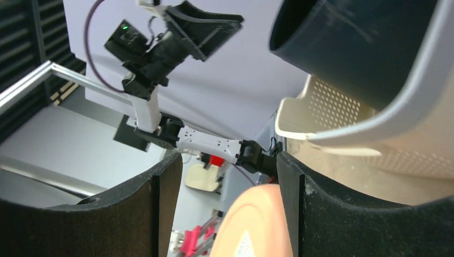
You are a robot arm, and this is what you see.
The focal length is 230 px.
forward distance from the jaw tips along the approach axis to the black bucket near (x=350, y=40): 15.6 centimeters
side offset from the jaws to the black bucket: Right 13.4 centimeters
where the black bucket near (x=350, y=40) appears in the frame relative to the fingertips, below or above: Above
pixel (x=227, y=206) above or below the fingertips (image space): Below
